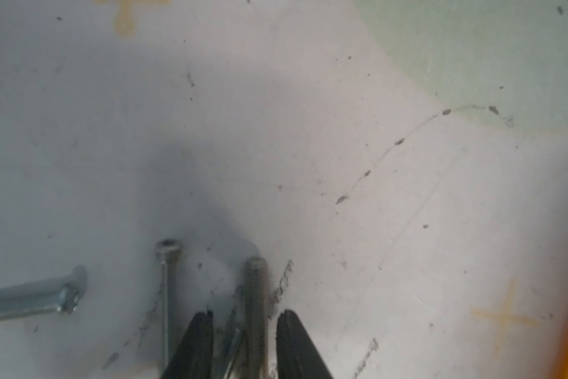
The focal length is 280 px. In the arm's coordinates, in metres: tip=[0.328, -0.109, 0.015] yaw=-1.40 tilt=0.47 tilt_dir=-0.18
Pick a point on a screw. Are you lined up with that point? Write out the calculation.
Screw: at (255, 300)
Where the gripper would land: (242, 309)
Offset right in the picture ≈ 0.004 m
Offset up in the picture ≈ 0.002 m
Picture right, in the arm's axes = (cos(yaw), sin(yaw)) = (cos(-1.40), sin(-1.40)) = (0.170, -0.985)
Picture up, in the arm's axes = (-sin(yaw), cos(yaw)) = (0.985, 0.170)
Move = offset right × picture right + offset up × picture up = 0.004 × (0.170, -0.985) + 0.002 × (0.985, 0.170) = (0.003, -0.004) m
Goal = tip + move = (0.328, -0.109) + (0.003, -0.004) = (0.331, -0.113) m
Distance to move = √(0.003² + (-0.004)²) = 0.005 m
Lined up (within 0.02 m)? 0.005 < 0.02, so yes
